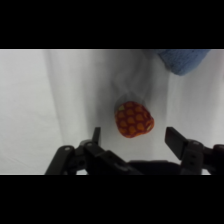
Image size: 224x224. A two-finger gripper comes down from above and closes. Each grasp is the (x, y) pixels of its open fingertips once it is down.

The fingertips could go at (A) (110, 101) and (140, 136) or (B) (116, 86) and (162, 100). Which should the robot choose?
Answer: A

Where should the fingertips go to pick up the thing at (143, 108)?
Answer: [[111, 123], [155, 108]]

